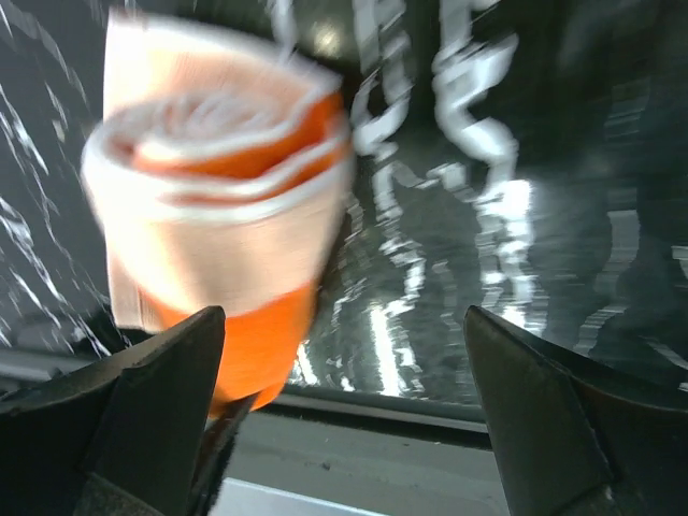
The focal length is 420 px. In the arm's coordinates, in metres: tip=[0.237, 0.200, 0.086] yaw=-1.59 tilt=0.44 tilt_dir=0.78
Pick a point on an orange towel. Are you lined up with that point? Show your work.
Orange towel: at (218, 160)
Where the gripper would land: (393, 222)
Gap right in the picture ≈ -0.052 m
Gap up in the picture ≈ 0.047 m
Picture right, in the arm's axes = (cos(yaw), sin(yaw)) = (cos(-1.59), sin(-1.59)) = (-0.019, -1.000)
Picture up, in the arm's axes = (-sin(yaw), cos(yaw)) = (1.000, -0.019)
Move = gap right · picture right + gap up · picture up = -0.052 · (-0.019, -1.000) + 0.047 · (1.000, -0.019) = (0.048, 0.051) m
Goal = tip + move = (0.237, 0.200) + (0.048, 0.051) = (0.285, 0.251) m
Distance to move = √(0.048² + 0.051²) = 0.070 m
Lined up (within 0.02 m)? 0.070 ≥ 0.02, so no
